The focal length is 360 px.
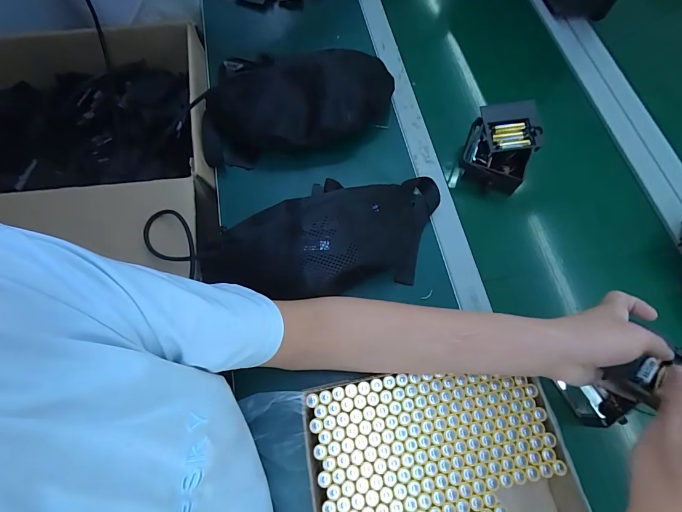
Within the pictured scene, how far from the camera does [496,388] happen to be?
383 mm

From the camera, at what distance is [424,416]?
1.222 ft

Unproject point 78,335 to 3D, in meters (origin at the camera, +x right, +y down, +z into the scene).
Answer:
(-0.155, 0.047, 0.210)

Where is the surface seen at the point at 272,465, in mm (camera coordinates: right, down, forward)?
(-70, 215, 365)

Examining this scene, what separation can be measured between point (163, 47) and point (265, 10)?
227mm

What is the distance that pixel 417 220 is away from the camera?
50.8 centimetres

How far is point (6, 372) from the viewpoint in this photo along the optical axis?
180 mm

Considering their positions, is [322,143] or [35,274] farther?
[322,143]

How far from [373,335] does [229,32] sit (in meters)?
0.760

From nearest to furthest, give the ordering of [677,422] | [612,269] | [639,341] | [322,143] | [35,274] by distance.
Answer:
1. [35,274]
2. [677,422]
3. [639,341]
4. [322,143]
5. [612,269]

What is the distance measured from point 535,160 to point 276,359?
65.8 cm

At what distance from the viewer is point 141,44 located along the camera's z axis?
2.107 feet

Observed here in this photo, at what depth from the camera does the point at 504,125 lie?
529mm

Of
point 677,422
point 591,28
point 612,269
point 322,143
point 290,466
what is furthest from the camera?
point 591,28

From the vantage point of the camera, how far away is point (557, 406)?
442 millimetres

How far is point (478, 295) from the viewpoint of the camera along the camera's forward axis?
0.487m

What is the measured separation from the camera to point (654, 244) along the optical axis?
545mm

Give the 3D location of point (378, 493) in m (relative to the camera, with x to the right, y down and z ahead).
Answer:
(0.036, 0.230, 0.346)

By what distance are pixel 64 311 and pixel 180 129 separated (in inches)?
19.22

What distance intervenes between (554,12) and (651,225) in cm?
45.2

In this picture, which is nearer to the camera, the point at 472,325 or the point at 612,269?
the point at 472,325

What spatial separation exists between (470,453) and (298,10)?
0.794 metres
